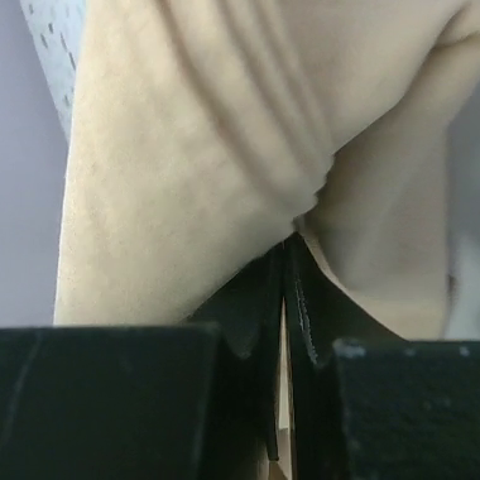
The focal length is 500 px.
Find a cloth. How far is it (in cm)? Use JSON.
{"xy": [276, 76], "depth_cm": 11.8}
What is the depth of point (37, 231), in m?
0.727
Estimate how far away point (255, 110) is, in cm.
11.6
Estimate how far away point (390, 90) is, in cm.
12.3
